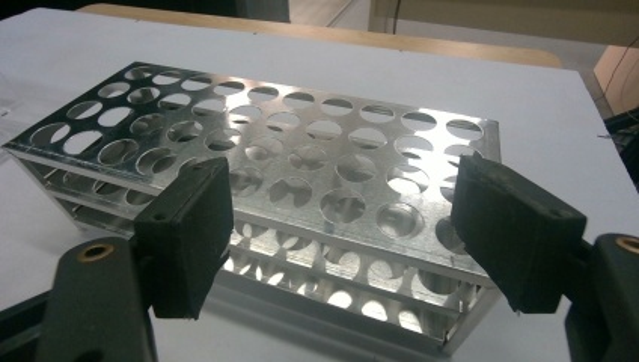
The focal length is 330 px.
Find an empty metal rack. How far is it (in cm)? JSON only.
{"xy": [287, 181], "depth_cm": 14.5}
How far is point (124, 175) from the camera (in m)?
0.151
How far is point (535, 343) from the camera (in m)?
0.167
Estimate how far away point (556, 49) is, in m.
1.921
